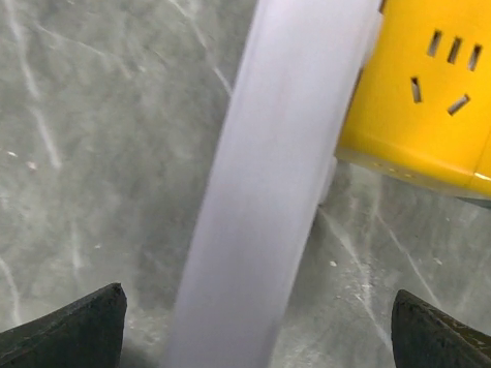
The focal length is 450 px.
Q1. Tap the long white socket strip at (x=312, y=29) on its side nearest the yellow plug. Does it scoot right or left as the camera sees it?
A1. left

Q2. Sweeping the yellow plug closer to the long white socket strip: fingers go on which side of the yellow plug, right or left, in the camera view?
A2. right

